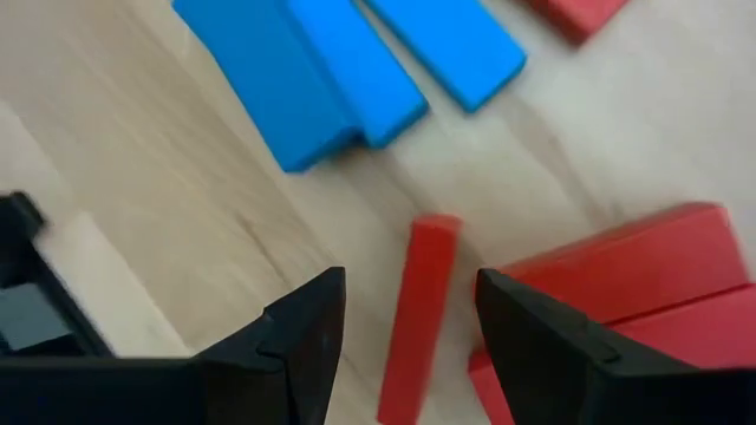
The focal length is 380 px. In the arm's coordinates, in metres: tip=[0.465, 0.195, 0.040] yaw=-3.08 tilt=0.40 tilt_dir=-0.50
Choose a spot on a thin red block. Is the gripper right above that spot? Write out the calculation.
Thin red block: pixel (419, 313)
Where the gripper would land: (430, 262)
Offset right in the image ≈ -0.003 m
Offset up in the image ≈ -0.018 m
Image right, in the arm's axes = (cos(yaw), sin(yaw)) = (cos(-3.08), sin(-3.08)) = (-0.998, -0.062)
Image up, in the arm's axes = (-sin(yaw), cos(yaw)) = (0.062, -0.998)
Move = offset right * image right + offset up * image up = -0.003 * (-0.998, -0.062) + (-0.018) * (0.062, -0.998) = (0.002, 0.018) m
Target = tip + move = (0.465, 0.195) + (0.002, 0.018) = (0.467, 0.213) m
Distance to move = sqrt(0.002^2 + 0.018^2) = 0.018 m
Lined up (within 0.02 m)? 0.018 < 0.02, so yes
